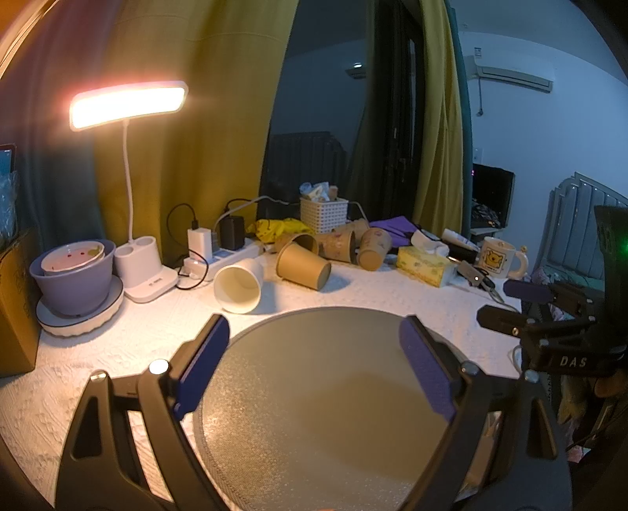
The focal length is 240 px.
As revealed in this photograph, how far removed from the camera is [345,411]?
7.32 inches

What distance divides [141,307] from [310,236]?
0.340 metres

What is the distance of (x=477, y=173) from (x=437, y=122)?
87.7cm

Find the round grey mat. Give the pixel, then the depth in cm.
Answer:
[325, 397], 20.1 cm

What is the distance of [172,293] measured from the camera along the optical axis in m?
0.346

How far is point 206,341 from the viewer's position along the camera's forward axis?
0.291ft

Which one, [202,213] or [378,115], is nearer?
[202,213]

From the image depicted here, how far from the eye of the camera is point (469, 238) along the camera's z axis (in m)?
1.071

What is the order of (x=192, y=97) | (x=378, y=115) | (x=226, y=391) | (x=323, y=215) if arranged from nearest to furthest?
(x=226, y=391) → (x=192, y=97) → (x=323, y=215) → (x=378, y=115)

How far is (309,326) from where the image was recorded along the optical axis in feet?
1.010

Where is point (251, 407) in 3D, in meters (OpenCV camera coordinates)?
(-0.055, 0.137, 0.181)

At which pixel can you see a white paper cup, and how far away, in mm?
(238, 290), 336 mm

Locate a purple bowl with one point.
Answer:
(72, 275)

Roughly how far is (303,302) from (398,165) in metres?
0.994

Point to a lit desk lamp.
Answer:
(128, 102)

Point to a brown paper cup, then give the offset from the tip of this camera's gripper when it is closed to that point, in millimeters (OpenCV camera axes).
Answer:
[302,266], offset (-15, -17, 264)

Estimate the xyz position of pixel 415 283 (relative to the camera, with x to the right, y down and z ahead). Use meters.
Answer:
(0.204, 0.056, 0.444)

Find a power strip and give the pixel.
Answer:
(224, 260)

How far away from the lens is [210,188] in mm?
431

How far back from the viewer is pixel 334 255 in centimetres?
50.7

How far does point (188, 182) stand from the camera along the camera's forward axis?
40.7cm

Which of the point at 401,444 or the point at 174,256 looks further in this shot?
the point at 174,256

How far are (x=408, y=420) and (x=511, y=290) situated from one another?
16.3cm
